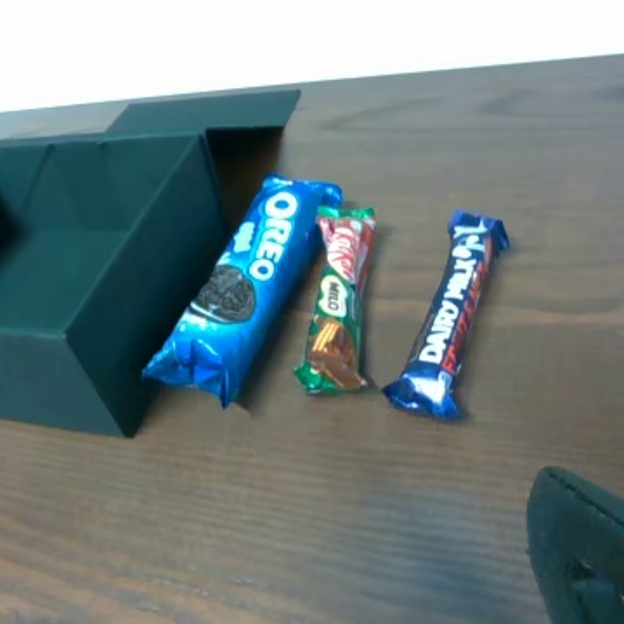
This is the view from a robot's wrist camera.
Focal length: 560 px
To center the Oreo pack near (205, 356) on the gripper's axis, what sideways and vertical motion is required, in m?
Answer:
0.022 m left; 0.063 m down
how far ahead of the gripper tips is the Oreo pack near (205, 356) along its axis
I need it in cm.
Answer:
approx. 16.7 cm
